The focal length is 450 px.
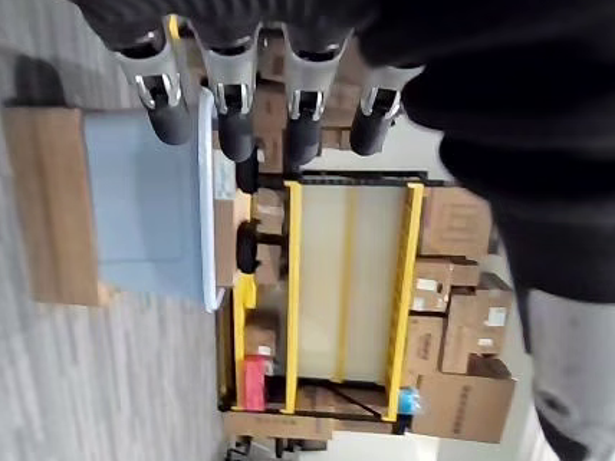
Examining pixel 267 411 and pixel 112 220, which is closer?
pixel 112 220

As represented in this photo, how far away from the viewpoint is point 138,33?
0.082m

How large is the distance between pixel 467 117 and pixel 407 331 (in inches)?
108.11

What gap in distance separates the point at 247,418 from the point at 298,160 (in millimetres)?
3081

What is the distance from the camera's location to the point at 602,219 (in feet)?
0.254

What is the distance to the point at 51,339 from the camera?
3.521 feet

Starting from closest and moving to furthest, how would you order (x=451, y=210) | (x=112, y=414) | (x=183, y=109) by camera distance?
(x=183, y=109), (x=112, y=414), (x=451, y=210)

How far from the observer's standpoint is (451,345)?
2.672m

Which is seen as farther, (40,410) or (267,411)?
(267,411)

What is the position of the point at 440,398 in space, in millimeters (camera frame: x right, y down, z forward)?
(833, 1060, 2792)

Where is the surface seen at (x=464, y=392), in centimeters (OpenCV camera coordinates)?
(97.0, 101.0, 276.9)

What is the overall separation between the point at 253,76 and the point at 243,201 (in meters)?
0.966

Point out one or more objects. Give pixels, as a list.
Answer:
- box (147, 210)

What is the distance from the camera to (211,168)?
95.2 cm

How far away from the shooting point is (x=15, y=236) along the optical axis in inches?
37.32

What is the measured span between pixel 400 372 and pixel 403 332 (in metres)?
0.285

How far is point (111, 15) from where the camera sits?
71mm

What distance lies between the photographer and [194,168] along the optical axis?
0.954 metres
